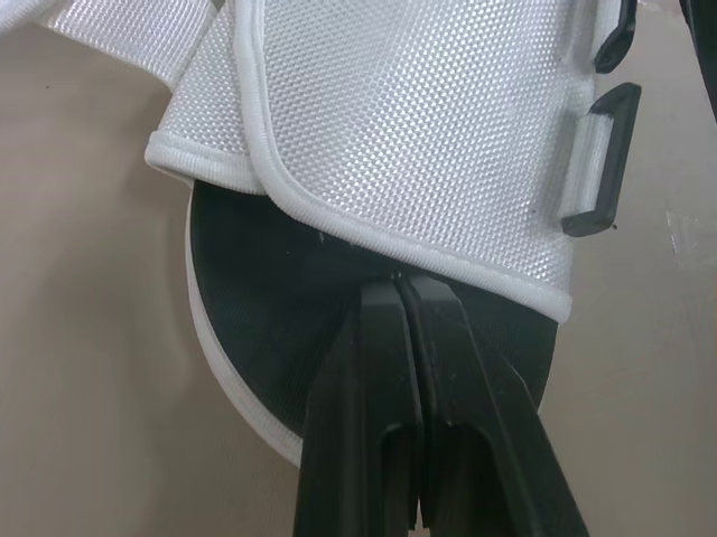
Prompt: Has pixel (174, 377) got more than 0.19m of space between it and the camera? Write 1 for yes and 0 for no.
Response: 0

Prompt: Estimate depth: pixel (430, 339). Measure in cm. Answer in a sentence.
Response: Pixel (430, 339) appears at a camera distance of 6.5cm.

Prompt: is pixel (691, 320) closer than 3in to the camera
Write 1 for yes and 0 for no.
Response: 0

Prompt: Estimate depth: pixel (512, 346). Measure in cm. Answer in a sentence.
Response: The distance between the lens and pixel (512, 346) is 10.2cm.

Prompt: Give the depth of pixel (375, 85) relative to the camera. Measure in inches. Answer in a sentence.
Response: In this image, the depth of pixel (375, 85) is roughly 3.9in.

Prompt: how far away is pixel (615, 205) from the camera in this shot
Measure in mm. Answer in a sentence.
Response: The range from the camera to pixel (615, 205) is 97mm.

